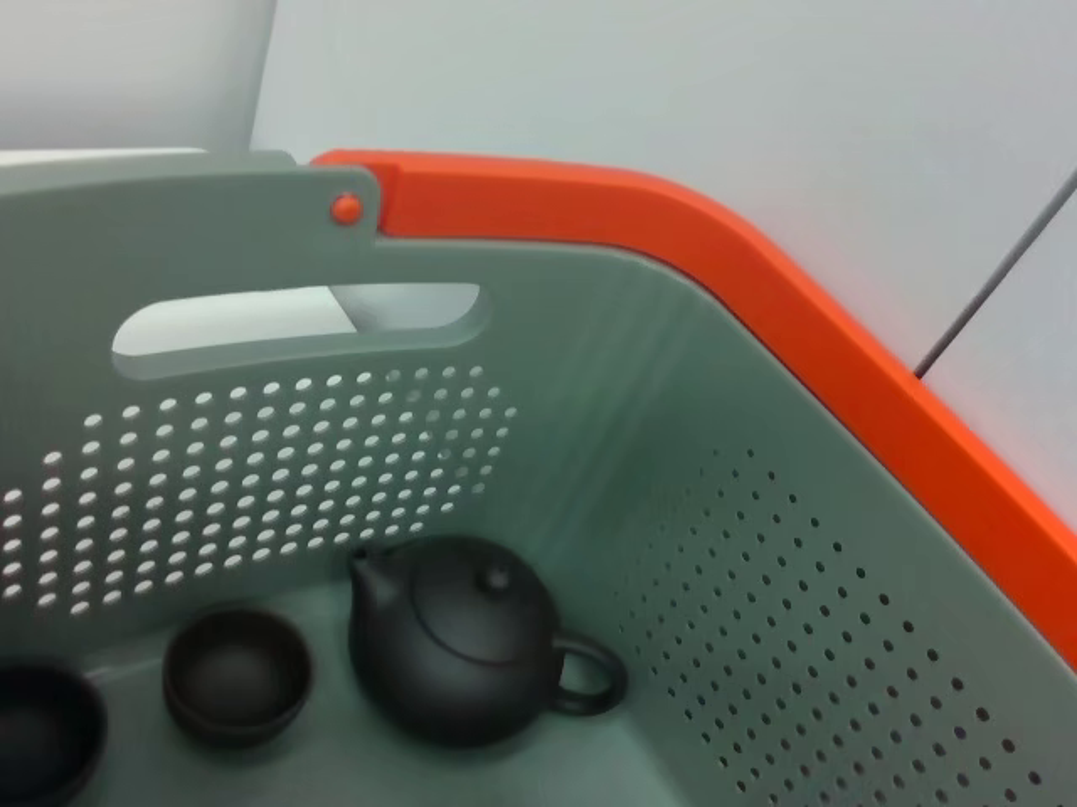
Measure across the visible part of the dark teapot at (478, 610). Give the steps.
Real size ≈ 7.2 cm
Opposite edges: (466, 538), (502, 739)
Apparent size = sqrt((502 - 466)^2 + (739 - 538)^2) = 204 px
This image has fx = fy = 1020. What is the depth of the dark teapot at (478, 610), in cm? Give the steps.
Depth = focal length * real size / apparent size = 1020 * 7.2 / 204 = 36.0 cm
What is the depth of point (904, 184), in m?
0.304
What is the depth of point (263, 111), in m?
0.587
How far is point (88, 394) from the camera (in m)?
0.271
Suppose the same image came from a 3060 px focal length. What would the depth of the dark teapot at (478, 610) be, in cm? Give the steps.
Depth = focal length * real size / apparent size = 3060 * 7.2 / 204 = 108.0 cm
